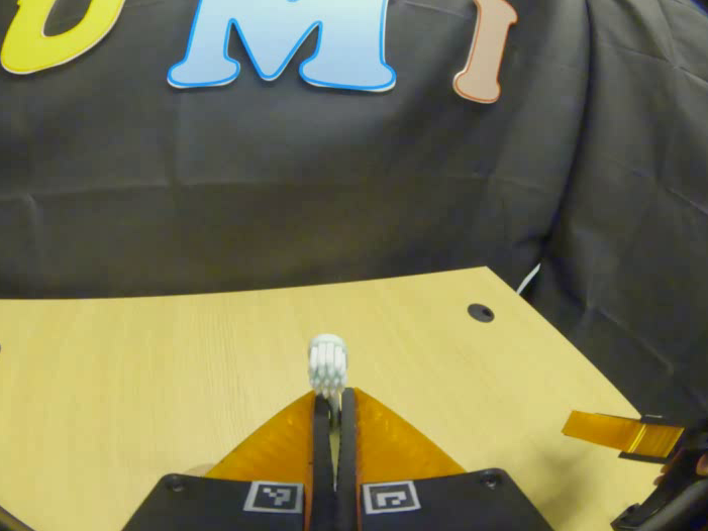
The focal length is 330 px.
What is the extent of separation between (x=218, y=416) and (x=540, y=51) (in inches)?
44.28

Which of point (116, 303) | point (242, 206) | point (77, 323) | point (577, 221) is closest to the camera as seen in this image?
point (77, 323)

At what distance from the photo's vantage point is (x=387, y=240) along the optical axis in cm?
69.1

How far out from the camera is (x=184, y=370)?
0.373 metres

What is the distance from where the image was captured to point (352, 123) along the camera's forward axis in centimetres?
55.5

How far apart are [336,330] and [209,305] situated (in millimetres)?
216

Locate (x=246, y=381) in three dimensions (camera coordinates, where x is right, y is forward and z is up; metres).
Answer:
(-0.139, 0.387, -0.176)

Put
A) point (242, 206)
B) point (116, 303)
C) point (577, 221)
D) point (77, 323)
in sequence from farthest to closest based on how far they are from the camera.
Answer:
point (577, 221), point (242, 206), point (116, 303), point (77, 323)

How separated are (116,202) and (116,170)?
69 millimetres

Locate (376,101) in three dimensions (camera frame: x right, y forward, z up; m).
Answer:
(0.047, 0.545, 0.355)

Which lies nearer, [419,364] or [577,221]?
[419,364]

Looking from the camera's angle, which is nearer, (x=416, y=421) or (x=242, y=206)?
(x=416, y=421)

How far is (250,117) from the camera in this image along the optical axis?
495 mm

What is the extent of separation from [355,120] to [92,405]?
0.678 metres

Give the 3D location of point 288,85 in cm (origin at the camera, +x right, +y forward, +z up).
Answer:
(-11.3, 48.8, 36.7)

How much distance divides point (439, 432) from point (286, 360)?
24.0 cm

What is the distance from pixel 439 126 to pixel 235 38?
0.456 metres

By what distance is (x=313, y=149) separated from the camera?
55.7cm

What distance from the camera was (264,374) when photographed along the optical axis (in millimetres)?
403

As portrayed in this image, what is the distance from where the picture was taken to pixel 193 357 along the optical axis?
39.7cm

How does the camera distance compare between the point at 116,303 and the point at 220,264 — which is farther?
the point at 220,264

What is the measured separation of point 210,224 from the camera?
1.818 feet

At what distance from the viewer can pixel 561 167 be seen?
0.748m
